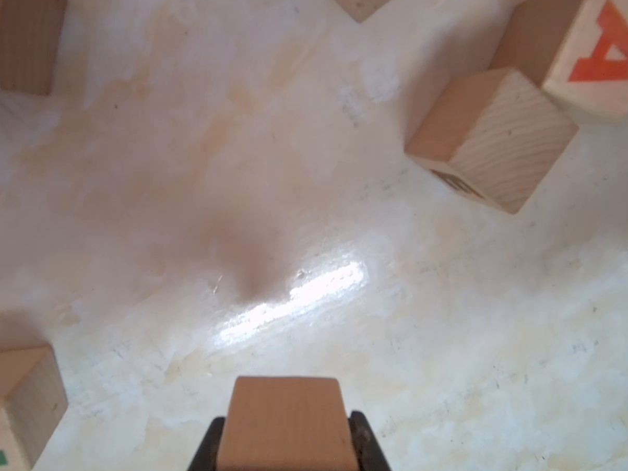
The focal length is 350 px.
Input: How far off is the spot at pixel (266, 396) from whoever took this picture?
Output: It's about 0.087 meters away.
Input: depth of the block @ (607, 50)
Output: The depth is 0.106 meters.
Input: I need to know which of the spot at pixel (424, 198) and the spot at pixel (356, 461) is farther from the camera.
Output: The spot at pixel (424, 198), I'd say.
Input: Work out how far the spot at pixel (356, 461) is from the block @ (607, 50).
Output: approx 0.120 meters
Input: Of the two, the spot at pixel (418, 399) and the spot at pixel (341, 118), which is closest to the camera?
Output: Should be the spot at pixel (341, 118).
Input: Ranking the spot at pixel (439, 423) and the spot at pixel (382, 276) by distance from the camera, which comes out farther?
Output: The spot at pixel (439, 423) sits farther back.
